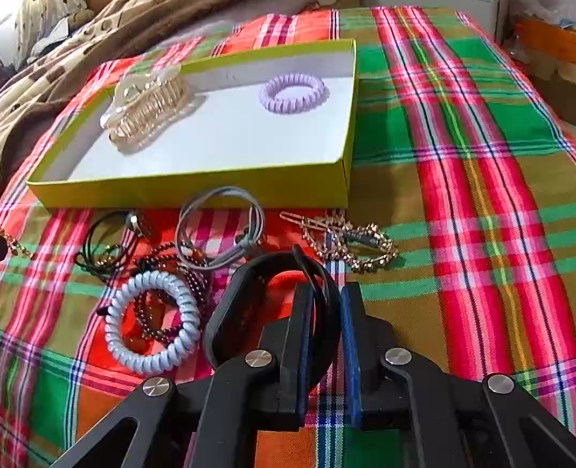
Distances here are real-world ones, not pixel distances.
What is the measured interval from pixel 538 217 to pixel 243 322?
0.161 m

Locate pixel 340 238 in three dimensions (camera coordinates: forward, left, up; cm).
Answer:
(16.6, -2.7, -0.3)

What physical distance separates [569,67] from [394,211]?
3.444ft

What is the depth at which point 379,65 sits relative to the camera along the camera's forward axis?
0.259m

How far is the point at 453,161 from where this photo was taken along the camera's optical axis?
0.177m

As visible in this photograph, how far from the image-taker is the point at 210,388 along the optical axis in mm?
68

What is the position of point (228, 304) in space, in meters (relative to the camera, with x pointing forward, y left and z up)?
(0.140, 0.026, -0.031)

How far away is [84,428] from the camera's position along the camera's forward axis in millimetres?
129

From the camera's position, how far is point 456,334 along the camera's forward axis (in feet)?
0.407

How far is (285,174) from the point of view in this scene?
0.162 meters

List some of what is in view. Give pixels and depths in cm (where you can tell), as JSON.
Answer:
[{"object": "pale blue spiral tie", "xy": [152, 323]}, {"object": "gold hairpin", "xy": [348, 239], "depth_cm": 16.6}, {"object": "black band", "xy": [240, 296]}]

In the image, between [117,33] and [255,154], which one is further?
[117,33]

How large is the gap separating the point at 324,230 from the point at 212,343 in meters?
0.080

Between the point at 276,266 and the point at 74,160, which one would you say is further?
the point at 74,160

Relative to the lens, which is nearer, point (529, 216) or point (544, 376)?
point (544, 376)

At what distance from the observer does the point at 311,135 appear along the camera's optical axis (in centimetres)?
21.5

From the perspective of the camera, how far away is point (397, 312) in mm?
139

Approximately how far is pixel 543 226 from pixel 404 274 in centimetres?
8.4
